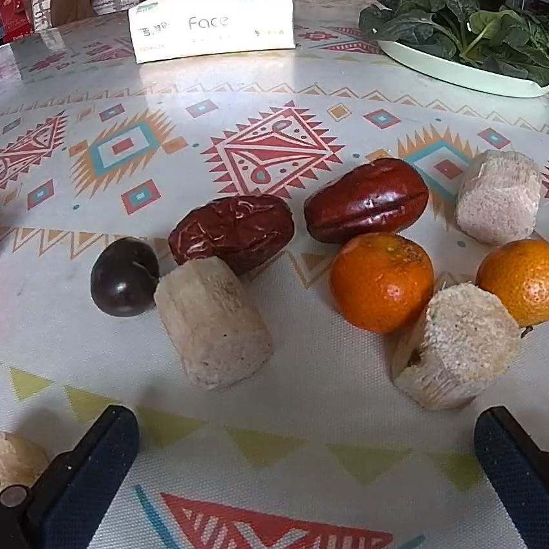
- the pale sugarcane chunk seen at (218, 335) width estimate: 0.024 m.
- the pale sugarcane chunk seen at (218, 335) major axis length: 0.038 m.
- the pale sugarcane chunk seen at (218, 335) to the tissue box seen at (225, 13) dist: 0.281 m.
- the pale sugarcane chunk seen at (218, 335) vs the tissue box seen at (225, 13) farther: The tissue box.
